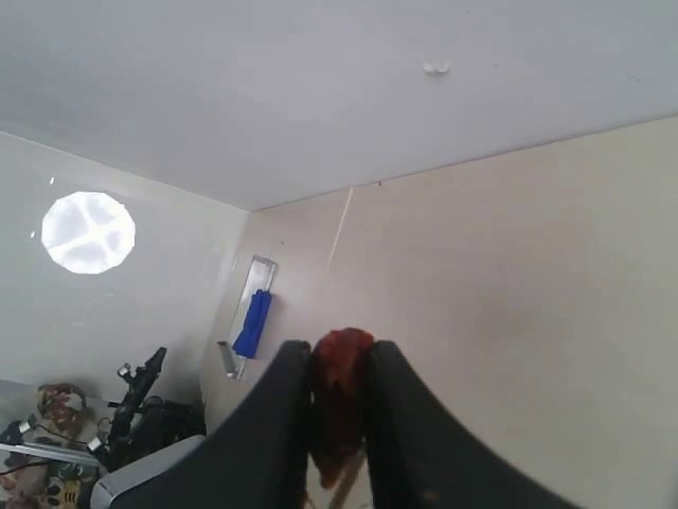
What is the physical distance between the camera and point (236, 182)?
134.6cm

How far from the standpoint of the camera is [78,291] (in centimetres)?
196.8

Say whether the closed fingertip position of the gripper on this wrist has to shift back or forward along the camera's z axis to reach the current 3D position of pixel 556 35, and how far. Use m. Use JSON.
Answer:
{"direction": "forward", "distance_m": 0.154}

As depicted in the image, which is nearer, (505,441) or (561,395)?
(561,395)

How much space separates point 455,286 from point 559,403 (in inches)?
6.74

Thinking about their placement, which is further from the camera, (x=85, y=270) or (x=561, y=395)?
(x=85, y=270)

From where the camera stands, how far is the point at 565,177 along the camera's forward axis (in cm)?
39.2

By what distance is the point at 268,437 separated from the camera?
77mm

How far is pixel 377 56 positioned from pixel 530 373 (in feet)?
0.79

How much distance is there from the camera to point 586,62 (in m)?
0.29

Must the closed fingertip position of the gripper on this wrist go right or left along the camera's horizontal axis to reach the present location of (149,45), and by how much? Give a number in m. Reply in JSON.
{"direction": "left", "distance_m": 0.173}

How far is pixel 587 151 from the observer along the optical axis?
379mm

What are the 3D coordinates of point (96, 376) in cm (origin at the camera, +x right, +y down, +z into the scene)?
(-90.5, 53.9, 198.5)

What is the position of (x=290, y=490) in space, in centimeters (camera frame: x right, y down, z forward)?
(-0.7, 4.0, 8.2)

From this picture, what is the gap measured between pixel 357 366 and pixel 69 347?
214.2cm

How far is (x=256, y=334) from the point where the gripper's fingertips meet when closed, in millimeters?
1116

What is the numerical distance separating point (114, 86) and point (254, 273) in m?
0.87

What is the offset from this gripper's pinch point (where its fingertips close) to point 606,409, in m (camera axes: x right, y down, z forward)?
(0.152, 0.067, 0.176)

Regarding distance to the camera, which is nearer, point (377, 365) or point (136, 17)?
point (377, 365)

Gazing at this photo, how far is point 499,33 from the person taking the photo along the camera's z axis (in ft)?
0.94

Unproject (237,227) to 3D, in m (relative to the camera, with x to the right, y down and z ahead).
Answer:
(-0.410, -0.027, 2.155)

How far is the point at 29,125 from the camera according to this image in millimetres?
1468

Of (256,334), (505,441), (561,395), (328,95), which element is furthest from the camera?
(256,334)

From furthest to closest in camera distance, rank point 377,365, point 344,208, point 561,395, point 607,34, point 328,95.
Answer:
point 344,208
point 328,95
point 561,395
point 607,34
point 377,365

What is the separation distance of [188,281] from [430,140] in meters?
1.76

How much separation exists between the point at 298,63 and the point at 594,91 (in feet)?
0.71

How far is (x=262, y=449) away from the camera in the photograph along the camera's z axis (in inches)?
2.93
